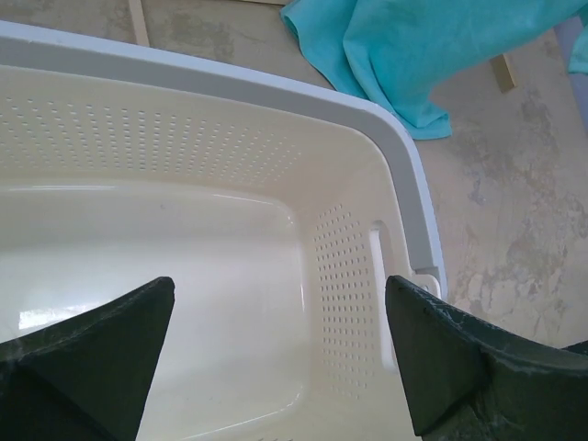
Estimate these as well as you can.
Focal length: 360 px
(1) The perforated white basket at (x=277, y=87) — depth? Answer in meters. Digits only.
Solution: 0.218
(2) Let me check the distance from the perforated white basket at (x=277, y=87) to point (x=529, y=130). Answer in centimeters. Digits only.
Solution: 60.7
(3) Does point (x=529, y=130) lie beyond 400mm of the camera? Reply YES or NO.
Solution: YES
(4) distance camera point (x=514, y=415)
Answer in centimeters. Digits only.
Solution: 6.2
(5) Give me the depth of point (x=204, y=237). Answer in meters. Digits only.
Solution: 0.368
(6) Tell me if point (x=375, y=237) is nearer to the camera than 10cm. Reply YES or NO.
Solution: NO
